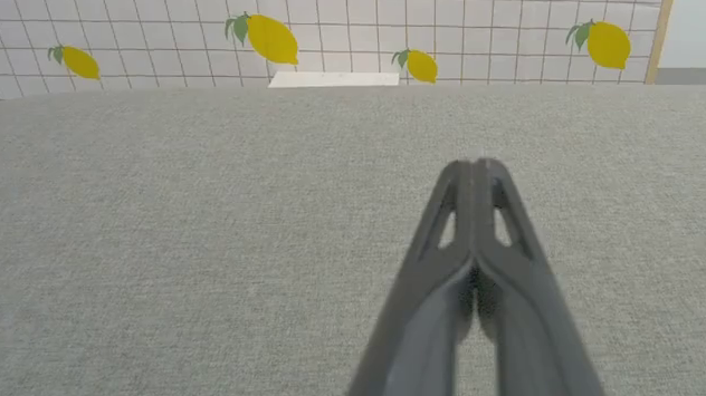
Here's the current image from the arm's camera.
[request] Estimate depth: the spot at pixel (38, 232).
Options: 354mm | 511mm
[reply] 354mm
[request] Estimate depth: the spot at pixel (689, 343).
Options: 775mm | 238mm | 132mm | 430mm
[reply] 238mm
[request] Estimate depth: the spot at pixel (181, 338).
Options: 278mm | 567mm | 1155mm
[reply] 278mm
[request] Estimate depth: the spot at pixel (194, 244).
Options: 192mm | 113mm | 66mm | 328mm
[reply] 328mm
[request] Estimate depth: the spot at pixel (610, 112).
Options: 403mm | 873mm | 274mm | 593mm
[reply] 403mm
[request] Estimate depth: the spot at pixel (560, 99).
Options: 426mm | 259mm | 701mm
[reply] 426mm
